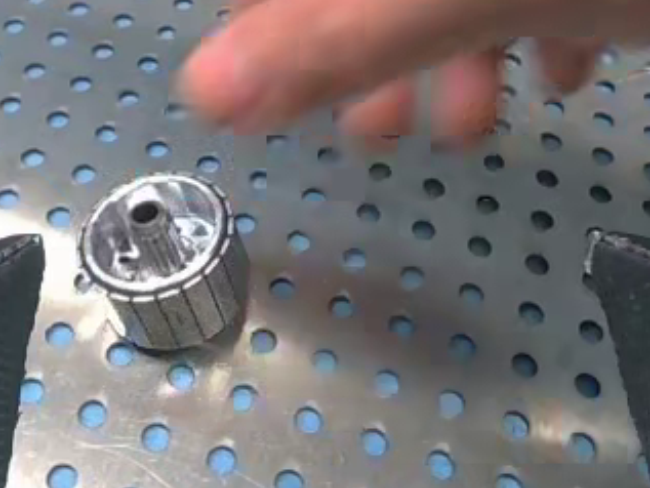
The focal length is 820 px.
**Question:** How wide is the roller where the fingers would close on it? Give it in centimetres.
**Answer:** 3.4

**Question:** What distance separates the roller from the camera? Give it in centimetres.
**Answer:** 18.4

